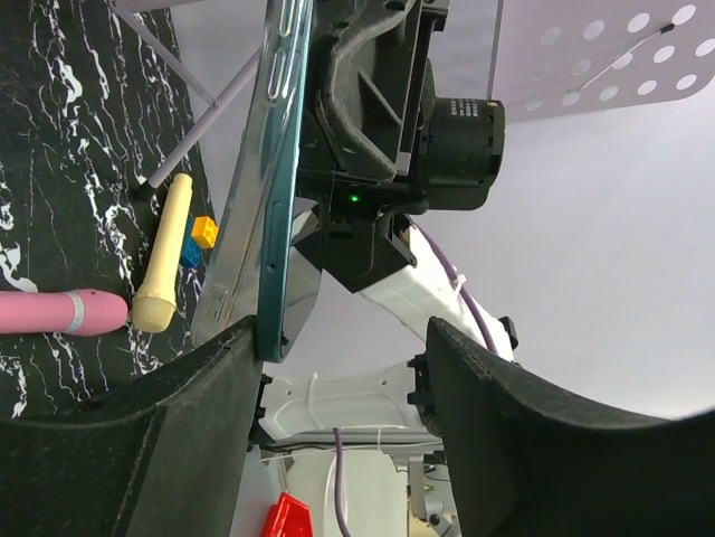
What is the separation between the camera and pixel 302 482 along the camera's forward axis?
1198 millimetres

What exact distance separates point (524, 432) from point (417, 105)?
0.565 ft

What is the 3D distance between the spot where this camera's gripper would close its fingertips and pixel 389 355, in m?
0.722

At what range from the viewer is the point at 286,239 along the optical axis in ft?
0.389

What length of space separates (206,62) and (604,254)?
0.720m

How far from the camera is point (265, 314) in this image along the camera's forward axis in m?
0.126

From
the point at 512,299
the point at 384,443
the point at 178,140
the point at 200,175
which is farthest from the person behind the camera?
the point at 384,443

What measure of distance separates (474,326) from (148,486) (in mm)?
358

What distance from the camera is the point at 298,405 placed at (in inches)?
20.76

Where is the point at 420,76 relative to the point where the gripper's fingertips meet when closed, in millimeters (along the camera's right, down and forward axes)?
(35, -109, 53)

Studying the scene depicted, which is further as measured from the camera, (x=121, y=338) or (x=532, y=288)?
(x=532, y=288)

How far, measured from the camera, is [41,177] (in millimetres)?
407

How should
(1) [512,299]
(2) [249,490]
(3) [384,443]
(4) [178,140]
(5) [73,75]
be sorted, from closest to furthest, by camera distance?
(5) [73,75]
(4) [178,140]
(1) [512,299]
(2) [249,490]
(3) [384,443]

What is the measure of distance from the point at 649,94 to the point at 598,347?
1.461 feet

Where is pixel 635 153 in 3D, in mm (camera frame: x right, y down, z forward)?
(422, -174, 638)

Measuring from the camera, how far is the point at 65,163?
0.435 metres

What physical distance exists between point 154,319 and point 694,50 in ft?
2.217

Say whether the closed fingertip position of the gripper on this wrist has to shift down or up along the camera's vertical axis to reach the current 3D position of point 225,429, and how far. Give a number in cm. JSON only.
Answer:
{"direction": "down", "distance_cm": 1.9}

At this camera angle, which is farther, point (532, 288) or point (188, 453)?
point (532, 288)

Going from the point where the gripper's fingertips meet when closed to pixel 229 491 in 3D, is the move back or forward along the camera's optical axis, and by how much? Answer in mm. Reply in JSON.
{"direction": "back", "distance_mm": 41}

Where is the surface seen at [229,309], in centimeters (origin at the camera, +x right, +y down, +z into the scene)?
(-3.7, 1.2, 13.6)

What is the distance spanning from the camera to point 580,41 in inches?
18.00

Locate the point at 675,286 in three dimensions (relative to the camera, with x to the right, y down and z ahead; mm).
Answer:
(540, 24, 716)

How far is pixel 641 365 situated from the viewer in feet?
2.582

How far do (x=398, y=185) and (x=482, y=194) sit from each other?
0.056 m

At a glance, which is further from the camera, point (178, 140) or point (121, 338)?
point (178, 140)

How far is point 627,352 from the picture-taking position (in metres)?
0.780
